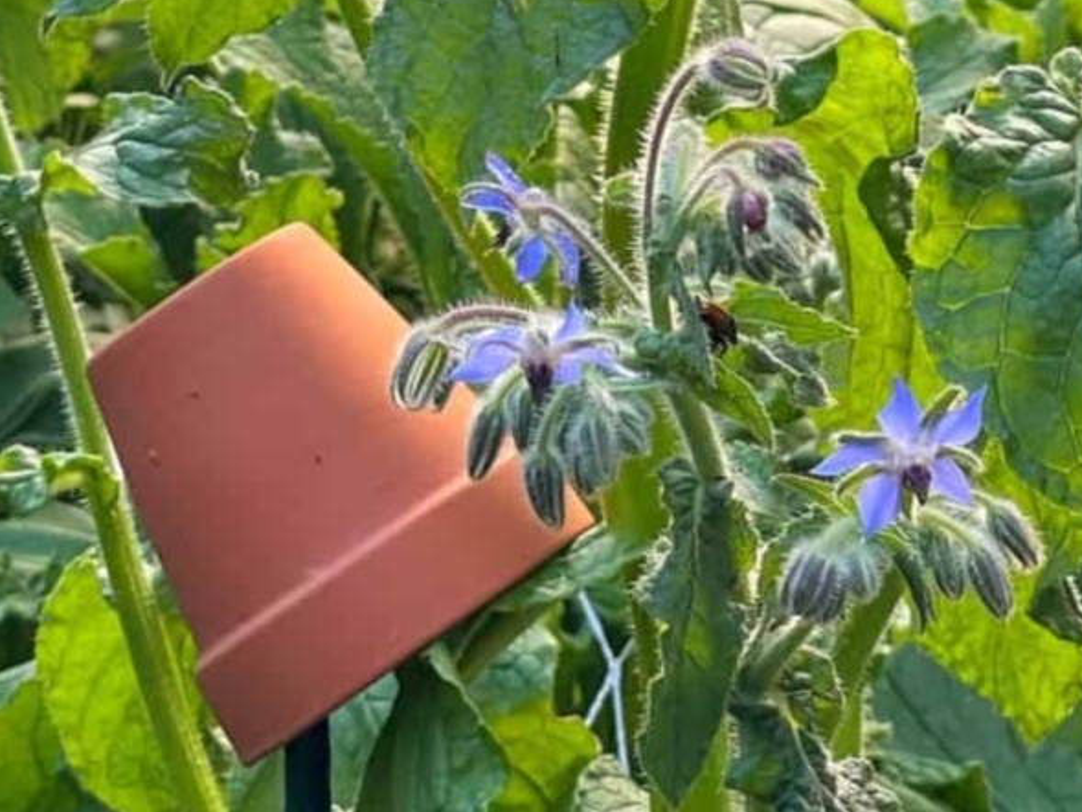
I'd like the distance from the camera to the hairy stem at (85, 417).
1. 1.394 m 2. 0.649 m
1
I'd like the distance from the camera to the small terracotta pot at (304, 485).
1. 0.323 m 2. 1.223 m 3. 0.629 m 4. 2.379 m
2
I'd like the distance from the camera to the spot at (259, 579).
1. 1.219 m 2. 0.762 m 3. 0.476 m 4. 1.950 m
1
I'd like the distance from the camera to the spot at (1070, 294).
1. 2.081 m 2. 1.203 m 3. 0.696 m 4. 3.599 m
2
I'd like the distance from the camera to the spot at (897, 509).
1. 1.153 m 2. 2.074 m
1
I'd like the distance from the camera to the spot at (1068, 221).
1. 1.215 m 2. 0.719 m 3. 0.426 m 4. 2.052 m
1
